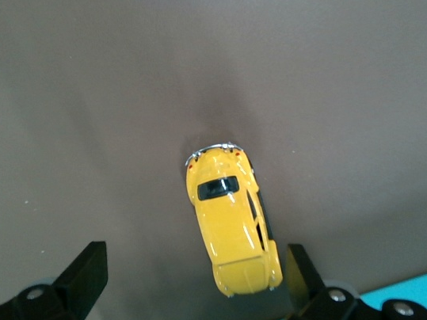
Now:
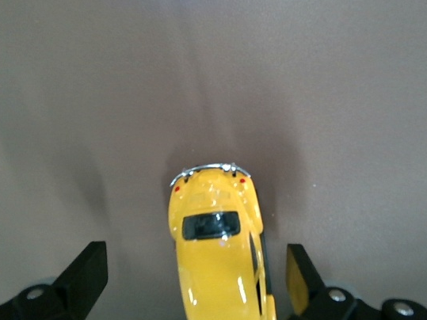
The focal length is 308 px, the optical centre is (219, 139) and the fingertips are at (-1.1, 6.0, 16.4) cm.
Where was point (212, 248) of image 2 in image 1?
[221, 204]
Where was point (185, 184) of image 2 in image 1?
[196, 162]
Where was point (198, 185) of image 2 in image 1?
[205, 162]
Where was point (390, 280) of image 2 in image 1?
[362, 219]
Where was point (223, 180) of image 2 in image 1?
[223, 156]
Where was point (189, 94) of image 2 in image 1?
[190, 95]
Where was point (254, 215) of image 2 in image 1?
[250, 178]
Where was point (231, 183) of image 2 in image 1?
[229, 156]
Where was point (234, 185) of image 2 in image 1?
[232, 158]
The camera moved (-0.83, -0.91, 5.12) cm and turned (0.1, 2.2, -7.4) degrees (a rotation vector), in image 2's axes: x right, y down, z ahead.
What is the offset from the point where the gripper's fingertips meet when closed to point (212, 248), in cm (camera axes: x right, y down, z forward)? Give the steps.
Same point in image 1: (221, 204)
Lens distortion: small
With the camera's turn undone = (221, 204) rotated by (-0.1, -2.2, 7.4) degrees = (201, 204)
Parallax in y = 204 - 248 = -44 px
Pixels from centre = 204 - 139 = 65 px
Depth = (focal length · move down - pixels from centre · move ahead) / parallax = (308 · (-0.91) - 65 · 5.12) / (-44) = (-280.28 - 332.8) / (-44) = -613.08 / (-44) = 13.9 cm
Right of the camera = (x - centre x) · depth / focal length = (212 - 219) · 13.9 / 308 = -0.3 cm
Down from the camera = (y - centre y) · depth / focal length = (248 - 139) · 13.9 / 308 = 4.9 cm
From the fingertips = (right, down, depth) - fingertips = (-0.3, 4.9, 13.9) - (-1.1, 6.0, 16.4) = (0.8, -1.1, -2.5) cm
Between the fingers? maybe
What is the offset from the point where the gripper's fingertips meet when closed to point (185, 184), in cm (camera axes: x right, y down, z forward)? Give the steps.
Same point in image 1: (196, 162)
Lens distortion: small
With the camera's turn undone = (196, 162) rotated by (-0.1, -2.2, 7.4) degrees = (181, 159)
Parallax in y = 159 - 184 = -25 px
Pixels from centre = 159 - 139 = 20 px
Depth = (focal length · move down - pixels from centre · move ahead) / parallax = (308 · (-0.91) - 20 · 5.12) / (-25) = (-280.28 - 102.4) / (-25) = -382.68 / (-25) = 15.3 cm
Right of the camera = (x - centre x) · depth / focal length = (185 - 219) · 15.3 / 308 = -1.7 cm
Down from the camera = (y - centre y) · depth / focal length = (184 - 139) · 15.3 / 308 = 2.2 cm
From the fingertips = (right, down, depth) - fingertips = (-1.7, 2.2, 15.3) - (-1.1, 6.0, 16.4) = (-0.6, -3.8, -1.1) cm
Between the fingers? no
